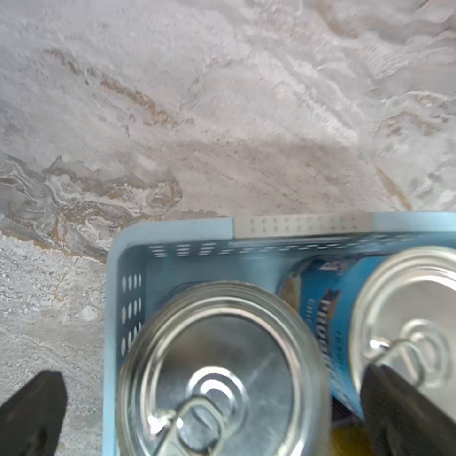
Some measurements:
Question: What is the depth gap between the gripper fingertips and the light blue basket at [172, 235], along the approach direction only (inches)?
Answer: 3.0 inches

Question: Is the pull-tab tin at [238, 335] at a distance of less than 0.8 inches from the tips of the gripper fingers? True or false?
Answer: false

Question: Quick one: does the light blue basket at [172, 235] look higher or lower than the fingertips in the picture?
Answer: higher

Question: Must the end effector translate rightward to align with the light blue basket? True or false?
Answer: false

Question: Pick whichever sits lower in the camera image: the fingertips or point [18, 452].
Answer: point [18, 452]

